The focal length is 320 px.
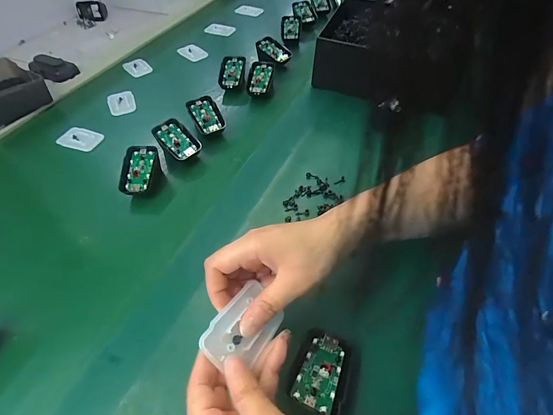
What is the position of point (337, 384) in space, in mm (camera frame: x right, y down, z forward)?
(49, 143, 264)

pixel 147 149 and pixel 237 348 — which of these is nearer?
pixel 237 348

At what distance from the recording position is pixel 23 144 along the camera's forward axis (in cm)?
51.4

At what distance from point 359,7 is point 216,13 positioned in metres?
0.396

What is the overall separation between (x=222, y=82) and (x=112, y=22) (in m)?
0.443

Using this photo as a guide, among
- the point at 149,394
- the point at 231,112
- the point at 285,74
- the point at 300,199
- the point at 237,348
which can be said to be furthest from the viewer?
the point at 285,74

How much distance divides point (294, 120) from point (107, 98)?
34.1 cm

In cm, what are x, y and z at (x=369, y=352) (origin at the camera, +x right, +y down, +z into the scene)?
(8.8, 13.7, 30.9)

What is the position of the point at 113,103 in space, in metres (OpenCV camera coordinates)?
(-0.290, -0.184, 0.563)

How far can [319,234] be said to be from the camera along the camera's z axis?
0.247m

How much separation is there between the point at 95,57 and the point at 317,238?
2.313 feet

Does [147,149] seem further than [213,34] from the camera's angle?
No

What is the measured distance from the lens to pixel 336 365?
0.908ft

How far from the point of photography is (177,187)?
444 millimetres

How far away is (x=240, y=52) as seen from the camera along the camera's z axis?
2.606 ft

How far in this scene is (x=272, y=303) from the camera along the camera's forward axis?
0.244m

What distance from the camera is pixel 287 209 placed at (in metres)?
0.408

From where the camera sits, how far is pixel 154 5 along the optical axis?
2.602 ft

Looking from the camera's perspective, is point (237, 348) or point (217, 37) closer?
point (237, 348)

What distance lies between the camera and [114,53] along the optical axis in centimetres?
70.9

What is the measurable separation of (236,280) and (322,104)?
0.399m

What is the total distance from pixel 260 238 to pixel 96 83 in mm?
555

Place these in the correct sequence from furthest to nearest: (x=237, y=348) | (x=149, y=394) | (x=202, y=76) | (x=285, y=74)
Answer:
1. (x=202, y=76)
2. (x=285, y=74)
3. (x=149, y=394)
4. (x=237, y=348)
